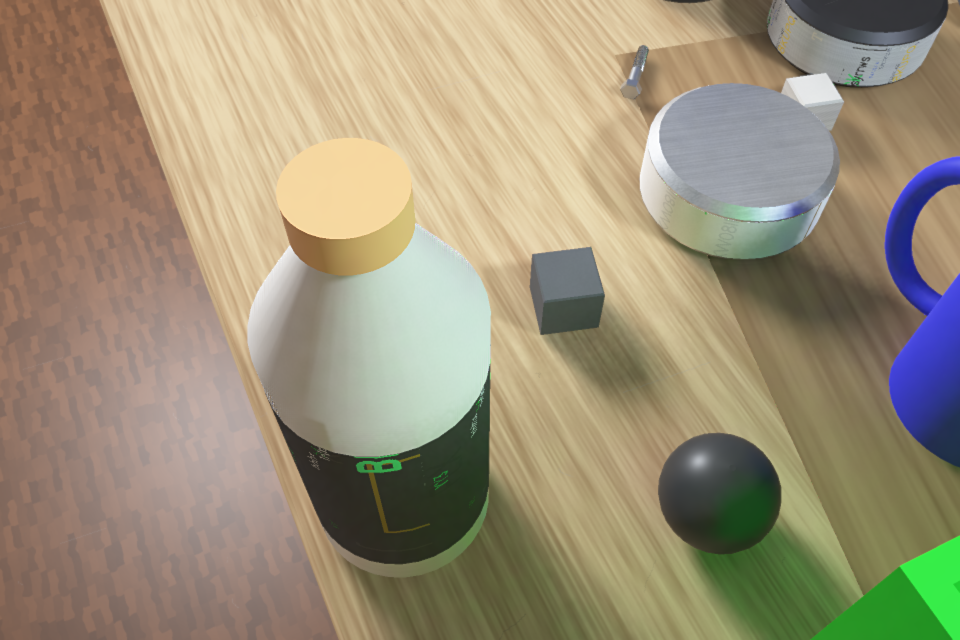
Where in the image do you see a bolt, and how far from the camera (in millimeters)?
[633,80], 455 millimeters

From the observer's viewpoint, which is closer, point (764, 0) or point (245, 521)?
point (764, 0)

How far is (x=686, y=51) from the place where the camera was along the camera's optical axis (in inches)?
18.94

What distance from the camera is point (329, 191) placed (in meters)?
0.20

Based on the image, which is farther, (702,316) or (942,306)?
(702,316)

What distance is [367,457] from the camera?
23.6cm

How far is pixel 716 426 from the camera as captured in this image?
1.167 ft

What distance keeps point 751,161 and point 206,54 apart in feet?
0.96

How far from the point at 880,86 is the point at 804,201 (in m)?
0.14

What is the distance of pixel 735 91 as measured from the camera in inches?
16.24

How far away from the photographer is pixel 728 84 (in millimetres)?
415

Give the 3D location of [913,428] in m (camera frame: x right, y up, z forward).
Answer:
(0.172, -0.043, 0.350)

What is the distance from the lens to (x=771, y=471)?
12.02 inches

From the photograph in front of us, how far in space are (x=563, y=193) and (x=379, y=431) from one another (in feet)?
0.75

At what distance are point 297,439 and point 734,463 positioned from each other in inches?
5.87

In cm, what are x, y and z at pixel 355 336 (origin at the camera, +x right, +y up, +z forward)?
(-3.0, -0.4, 21.0)

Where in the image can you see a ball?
(719, 493)

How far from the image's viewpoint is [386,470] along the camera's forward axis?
0.24 m

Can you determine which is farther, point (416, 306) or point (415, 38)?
point (415, 38)
